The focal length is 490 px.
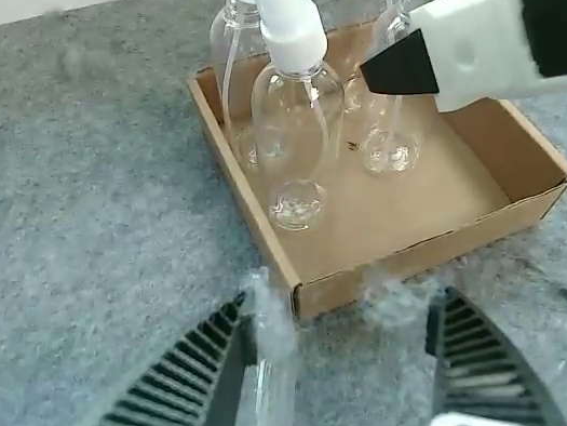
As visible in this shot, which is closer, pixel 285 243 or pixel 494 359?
pixel 494 359

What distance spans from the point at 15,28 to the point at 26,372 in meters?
0.284

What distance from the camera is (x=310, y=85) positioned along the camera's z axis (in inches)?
7.98

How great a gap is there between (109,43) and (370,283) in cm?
27.4

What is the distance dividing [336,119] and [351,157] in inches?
3.06

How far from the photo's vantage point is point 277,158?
0.250 metres

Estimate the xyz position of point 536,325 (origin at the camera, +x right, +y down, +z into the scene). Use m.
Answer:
(0.123, 0.055, 0.238)

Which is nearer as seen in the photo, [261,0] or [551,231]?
[261,0]

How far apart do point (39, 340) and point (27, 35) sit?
0.844ft

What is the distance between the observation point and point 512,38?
0.421ft

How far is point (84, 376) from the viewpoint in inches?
9.08

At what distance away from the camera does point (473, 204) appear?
0.915 feet

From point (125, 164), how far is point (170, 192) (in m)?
0.038

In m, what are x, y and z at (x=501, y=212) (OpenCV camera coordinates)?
(0.105, 0.000, 0.236)

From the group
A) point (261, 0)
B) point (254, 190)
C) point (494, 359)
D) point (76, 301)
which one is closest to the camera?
point (494, 359)

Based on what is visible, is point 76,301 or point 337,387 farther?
point 76,301

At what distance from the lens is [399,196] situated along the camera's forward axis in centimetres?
28.4

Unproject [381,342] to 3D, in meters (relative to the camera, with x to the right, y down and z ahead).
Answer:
(0.048, 0.063, 0.236)

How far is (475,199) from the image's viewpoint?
0.281 metres

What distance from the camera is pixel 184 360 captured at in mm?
102

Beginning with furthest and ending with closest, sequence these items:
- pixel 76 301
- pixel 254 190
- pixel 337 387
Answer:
1. pixel 254 190
2. pixel 76 301
3. pixel 337 387

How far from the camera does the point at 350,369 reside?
0.229m

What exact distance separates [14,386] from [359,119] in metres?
0.243
